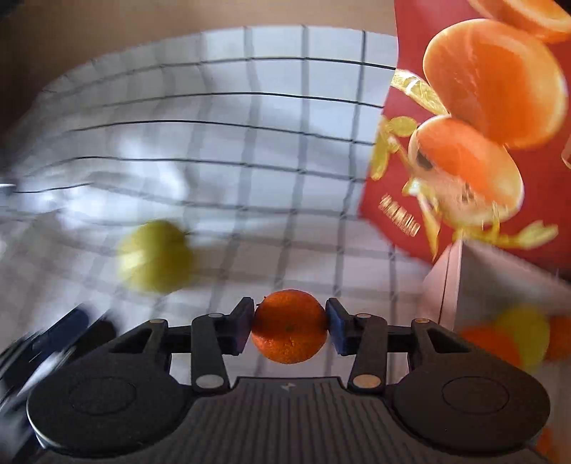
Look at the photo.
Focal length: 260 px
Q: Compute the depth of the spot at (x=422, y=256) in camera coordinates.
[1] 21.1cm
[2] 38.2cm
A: 1
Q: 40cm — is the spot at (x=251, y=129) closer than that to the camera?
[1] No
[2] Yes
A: 2
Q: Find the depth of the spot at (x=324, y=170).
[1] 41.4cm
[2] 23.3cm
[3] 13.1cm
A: 2
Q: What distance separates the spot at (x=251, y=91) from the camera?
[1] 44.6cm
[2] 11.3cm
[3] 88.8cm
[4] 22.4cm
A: 4
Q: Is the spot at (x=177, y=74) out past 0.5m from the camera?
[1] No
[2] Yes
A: 1
